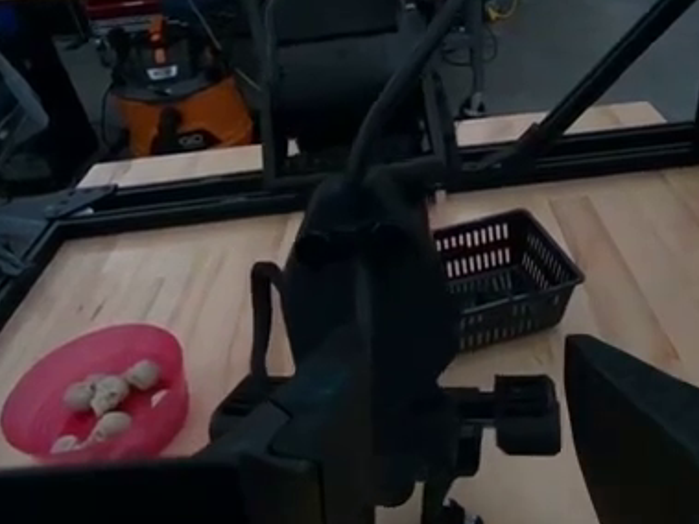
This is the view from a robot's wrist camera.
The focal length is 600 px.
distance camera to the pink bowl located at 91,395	0.476m
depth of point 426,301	0.204m
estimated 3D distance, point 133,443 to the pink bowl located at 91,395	0.071m
